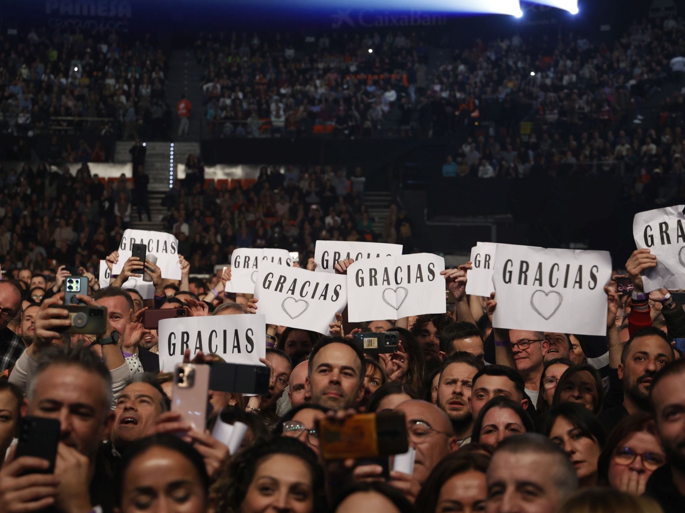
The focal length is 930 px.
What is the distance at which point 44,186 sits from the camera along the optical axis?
21111mm

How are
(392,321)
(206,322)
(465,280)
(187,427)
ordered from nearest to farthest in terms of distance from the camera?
1. (187,427)
2. (206,322)
3. (465,280)
4. (392,321)

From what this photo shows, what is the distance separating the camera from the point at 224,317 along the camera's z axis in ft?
17.3

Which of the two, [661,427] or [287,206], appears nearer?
[661,427]

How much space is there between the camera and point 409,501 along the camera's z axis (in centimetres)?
308

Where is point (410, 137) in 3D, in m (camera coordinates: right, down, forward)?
(1.69, -2.95, 23.06)

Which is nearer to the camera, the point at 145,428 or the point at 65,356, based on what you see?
the point at 65,356

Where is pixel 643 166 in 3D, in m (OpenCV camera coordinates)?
(6.66, -1.99, 20.62)

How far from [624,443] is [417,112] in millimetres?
20641

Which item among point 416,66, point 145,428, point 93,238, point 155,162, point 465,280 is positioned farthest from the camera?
point 416,66

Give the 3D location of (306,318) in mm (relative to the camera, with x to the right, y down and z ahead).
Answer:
(-262, 458, 6836)

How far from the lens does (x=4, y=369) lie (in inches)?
239

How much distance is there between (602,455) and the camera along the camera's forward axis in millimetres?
3789

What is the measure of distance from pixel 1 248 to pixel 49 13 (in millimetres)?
15671

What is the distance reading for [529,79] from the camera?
27577mm

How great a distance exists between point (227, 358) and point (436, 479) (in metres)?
2.15

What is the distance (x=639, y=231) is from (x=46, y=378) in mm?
4345

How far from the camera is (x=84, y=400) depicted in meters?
3.07

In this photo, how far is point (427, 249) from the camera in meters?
20.6

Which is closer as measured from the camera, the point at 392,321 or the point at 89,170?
the point at 392,321

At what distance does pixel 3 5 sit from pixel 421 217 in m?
17.9

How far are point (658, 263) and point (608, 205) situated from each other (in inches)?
541

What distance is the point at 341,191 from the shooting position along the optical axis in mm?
21719
